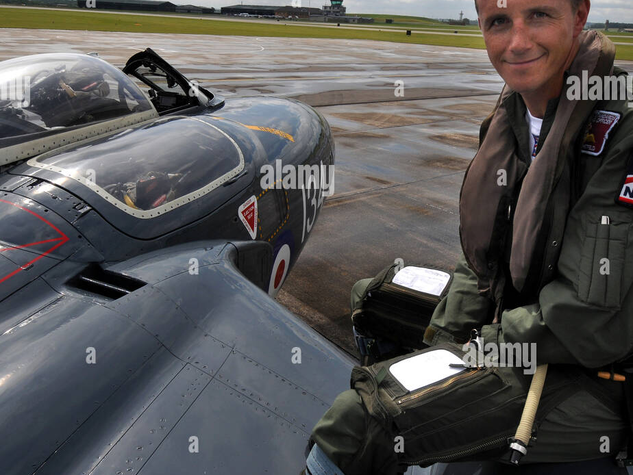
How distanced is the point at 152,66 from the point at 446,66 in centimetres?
3562

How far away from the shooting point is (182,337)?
9.59 feet

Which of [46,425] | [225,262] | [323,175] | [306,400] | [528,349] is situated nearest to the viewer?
[528,349]

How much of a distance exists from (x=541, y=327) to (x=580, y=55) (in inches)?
37.2

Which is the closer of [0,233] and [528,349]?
[528,349]

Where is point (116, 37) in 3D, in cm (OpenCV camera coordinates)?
(-1600, -1593, 4222)

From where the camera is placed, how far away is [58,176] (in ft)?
11.9

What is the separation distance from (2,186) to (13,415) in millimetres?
1836

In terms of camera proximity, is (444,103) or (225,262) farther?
(444,103)

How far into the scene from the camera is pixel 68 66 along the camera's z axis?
459 centimetres

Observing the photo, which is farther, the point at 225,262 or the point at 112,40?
the point at 112,40

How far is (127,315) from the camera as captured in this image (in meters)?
2.88

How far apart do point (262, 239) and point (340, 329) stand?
1401mm

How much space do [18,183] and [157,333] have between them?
1617 mm

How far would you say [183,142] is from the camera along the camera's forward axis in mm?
4394

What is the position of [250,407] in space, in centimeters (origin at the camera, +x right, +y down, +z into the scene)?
(-32, 82, 268)

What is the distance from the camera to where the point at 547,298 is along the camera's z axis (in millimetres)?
1819

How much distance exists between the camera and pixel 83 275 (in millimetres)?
3249

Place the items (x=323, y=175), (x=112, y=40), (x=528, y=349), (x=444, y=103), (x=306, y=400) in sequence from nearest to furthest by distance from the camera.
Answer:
(x=528, y=349), (x=306, y=400), (x=323, y=175), (x=444, y=103), (x=112, y=40)

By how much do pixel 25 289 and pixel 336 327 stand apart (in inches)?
127

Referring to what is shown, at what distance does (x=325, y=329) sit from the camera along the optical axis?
5.52 meters

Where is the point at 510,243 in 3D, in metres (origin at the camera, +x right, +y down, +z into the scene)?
(0.74, 0.02, 2.13)

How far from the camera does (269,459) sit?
2442 millimetres
